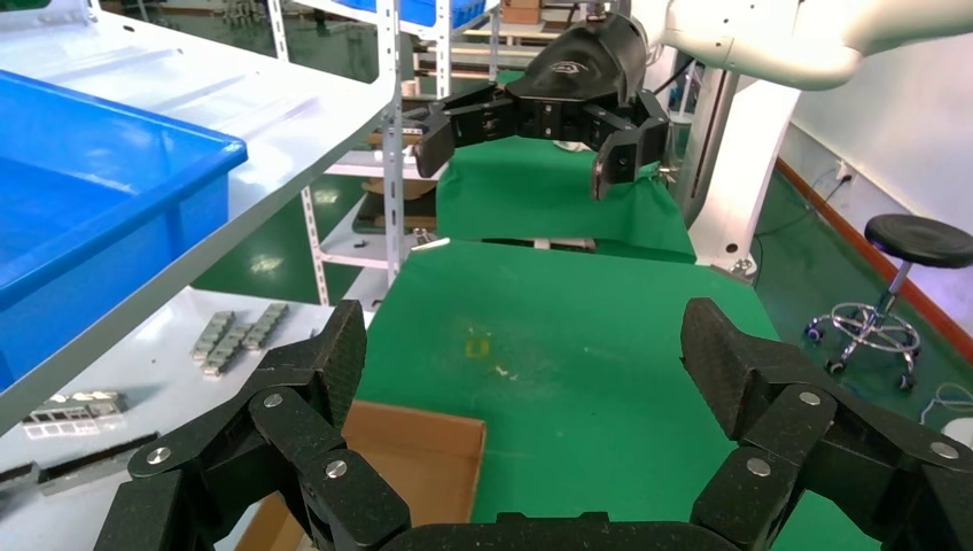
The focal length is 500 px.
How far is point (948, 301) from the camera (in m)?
2.104
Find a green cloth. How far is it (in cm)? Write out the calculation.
Location: (515, 183)
Opposite edges: (439, 182), (677, 208)
Apparent span = sqrt((677 - 439)^2 + (208 - 182)^2) = 239 px
True span: about 64.5 cm
Distance = focal length * true span / apparent span = 500 * 64.5 / 239 = 134.9 cm
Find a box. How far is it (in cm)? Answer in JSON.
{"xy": [420, 447], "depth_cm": 54.2}
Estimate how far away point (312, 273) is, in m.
2.183
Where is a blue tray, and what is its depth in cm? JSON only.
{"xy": [113, 171], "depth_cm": 40.6}
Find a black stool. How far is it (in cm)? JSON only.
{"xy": [917, 240], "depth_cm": 165.5}
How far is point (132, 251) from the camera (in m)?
0.297
